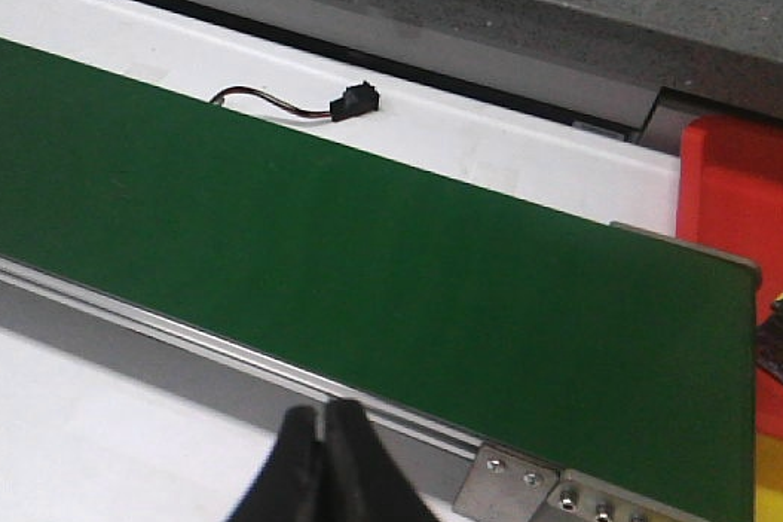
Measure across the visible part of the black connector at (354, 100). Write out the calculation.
Actual span: about 4.0 cm
Opposite edges: (330, 108), (378, 93)
Apparent span = sqrt((378 - 330)^2 + (108 - 93)^2) = 50 px
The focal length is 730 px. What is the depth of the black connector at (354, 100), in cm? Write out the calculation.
Depth = focal length * actual span / apparent span = 730 * 4.0 / 50 = 58.4 cm
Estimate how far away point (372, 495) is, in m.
0.084
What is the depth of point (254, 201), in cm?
39.0
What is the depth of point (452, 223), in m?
0.388
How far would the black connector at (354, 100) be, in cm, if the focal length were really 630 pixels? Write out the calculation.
Depth = focal length * actual span / apparent span = 630 * 4.0 / 50 = 50.4 cm
